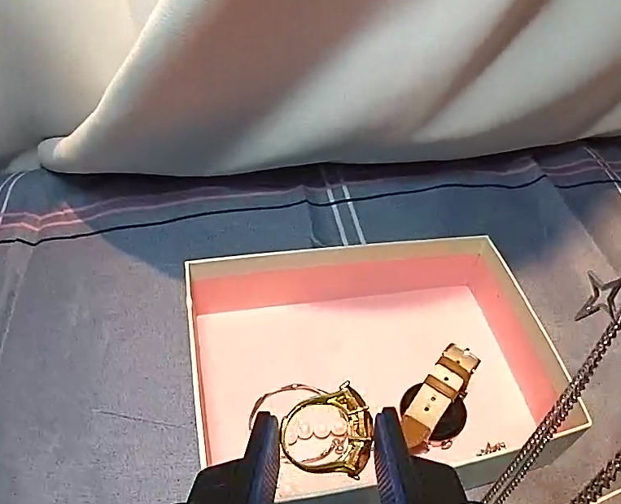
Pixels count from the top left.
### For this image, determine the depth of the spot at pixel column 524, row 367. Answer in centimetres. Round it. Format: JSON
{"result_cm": 28}

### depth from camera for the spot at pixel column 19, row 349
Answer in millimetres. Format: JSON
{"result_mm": 296}

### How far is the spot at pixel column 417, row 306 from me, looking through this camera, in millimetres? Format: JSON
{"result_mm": 336}

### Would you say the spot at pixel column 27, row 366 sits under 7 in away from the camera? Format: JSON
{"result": false}

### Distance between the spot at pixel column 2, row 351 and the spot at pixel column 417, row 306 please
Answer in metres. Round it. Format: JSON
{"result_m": 0.29}

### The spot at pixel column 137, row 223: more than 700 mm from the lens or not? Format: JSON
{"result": false}

